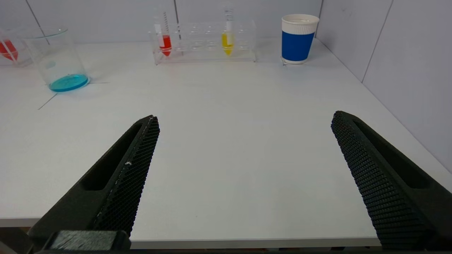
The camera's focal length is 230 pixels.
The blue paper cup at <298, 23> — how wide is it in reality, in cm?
6.3 centimeters

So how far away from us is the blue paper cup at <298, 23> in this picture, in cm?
45.7 centimeters

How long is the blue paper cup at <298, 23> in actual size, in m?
0.110 meters

